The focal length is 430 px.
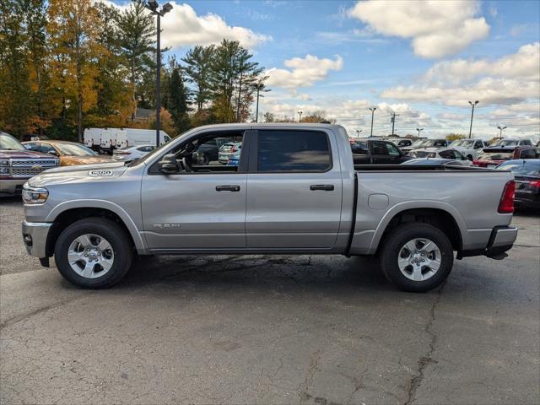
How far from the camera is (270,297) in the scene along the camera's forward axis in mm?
4797

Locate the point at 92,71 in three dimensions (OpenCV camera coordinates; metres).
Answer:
(-12.27, -9.06, 29.73)

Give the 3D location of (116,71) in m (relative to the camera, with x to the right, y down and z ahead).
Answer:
(-12.61, -10.80, 35.44)

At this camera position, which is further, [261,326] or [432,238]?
[432,238]

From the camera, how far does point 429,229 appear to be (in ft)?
16.1

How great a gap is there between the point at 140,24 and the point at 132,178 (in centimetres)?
5699

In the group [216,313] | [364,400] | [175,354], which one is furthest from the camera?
[216,313]

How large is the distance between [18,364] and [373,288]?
12.1ft

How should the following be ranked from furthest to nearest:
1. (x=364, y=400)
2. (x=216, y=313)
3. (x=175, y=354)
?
(x=216, y=313), (x=175, y=354), (x=364, y=400)

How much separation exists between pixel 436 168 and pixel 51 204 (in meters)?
4.84

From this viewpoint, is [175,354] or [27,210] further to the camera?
[27,210]

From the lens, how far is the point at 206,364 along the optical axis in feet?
10.9

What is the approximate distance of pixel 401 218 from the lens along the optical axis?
5.11 meters

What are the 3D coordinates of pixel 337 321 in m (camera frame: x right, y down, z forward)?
(0.66, 1.15, 4.19)

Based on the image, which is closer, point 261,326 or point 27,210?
point 261,326

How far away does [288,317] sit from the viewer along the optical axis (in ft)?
13.9

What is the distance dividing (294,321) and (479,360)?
1.61 meters

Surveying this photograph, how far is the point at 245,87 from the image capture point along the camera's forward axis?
60.1m

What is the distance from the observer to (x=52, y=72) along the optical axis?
1118 inches

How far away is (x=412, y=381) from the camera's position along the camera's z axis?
315 centimetres

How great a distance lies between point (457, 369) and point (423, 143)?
36727 millimetres

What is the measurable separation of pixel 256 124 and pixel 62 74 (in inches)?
1125

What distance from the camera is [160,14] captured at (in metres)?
18.0
